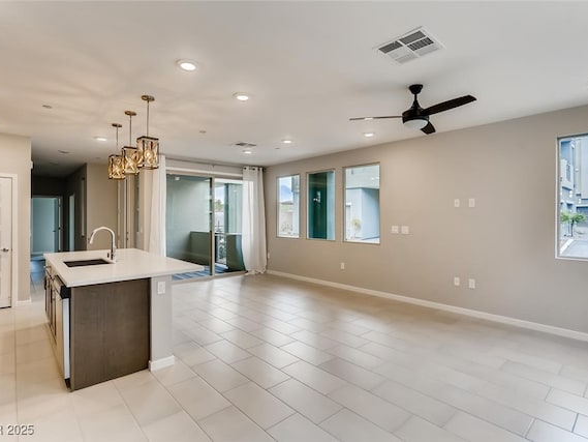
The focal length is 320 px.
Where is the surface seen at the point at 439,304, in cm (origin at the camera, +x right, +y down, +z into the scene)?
(219, 126, 475)

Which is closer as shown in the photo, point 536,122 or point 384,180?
point 536,122

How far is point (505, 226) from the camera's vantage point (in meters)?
4.07

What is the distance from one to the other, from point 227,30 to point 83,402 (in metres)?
2.90

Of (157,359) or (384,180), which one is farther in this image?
(384,180)

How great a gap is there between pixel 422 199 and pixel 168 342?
3.99 metres

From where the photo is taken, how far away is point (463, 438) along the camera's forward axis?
199 centimetres

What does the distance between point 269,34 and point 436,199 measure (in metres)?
3.60

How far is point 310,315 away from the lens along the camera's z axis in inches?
178

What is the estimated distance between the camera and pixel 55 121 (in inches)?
169

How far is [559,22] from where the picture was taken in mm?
2020

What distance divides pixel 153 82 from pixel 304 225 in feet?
14.7

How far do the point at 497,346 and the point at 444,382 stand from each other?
3.82 ft

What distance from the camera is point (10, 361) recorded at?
3184 mm

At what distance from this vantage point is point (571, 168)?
3753 mm

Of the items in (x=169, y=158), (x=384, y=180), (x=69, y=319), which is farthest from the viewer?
(x=169, y=158)

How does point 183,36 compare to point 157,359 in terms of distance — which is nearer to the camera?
point 183,36

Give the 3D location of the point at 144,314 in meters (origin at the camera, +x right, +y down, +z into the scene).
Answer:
(-1.39, 0.86, 3.05)

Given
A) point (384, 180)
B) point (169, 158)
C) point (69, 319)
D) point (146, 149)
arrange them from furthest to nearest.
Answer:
1. point (169, 158)
2. point (384, 180)
3. point (146, 149)
4. point (69, 319)

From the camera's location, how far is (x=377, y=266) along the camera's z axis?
18.3ft

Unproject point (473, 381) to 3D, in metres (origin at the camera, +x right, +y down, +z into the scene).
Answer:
(1.52, 1.36, 2.67)

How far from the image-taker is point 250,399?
8.12 ft

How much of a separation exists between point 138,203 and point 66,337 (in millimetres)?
4413
